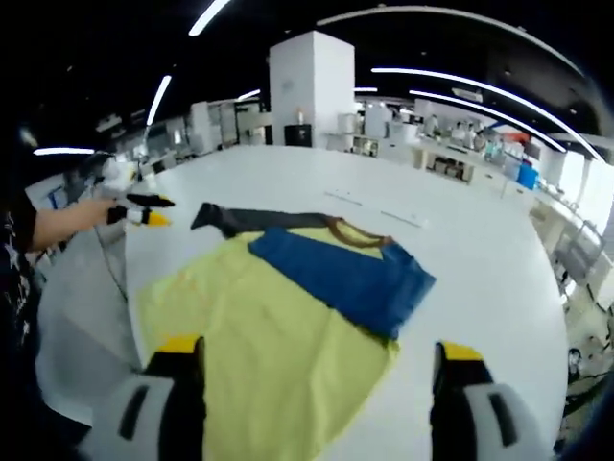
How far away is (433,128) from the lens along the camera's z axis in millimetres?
4066

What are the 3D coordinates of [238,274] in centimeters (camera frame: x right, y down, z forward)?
(-12.8, 4.6, 31.4)

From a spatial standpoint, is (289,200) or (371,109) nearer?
(289,200)

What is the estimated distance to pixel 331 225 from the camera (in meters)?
0.422

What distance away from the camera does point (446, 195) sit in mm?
615

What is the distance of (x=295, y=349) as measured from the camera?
21.3 centimetres

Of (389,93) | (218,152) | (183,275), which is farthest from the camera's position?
(389,93)

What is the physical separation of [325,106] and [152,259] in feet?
8.592

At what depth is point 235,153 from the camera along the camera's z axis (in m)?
1.349

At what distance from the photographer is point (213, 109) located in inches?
159.45

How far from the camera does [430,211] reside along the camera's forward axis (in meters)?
0.498

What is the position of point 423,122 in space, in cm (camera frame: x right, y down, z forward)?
(303.1, -349.5, 429.3)

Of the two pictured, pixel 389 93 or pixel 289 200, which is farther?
pixel 389 93

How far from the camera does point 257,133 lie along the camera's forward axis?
4.706 metres

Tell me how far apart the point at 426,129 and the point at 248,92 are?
16.473 feet

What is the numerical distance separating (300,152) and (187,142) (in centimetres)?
509.7

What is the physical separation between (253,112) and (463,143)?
5.567 metres
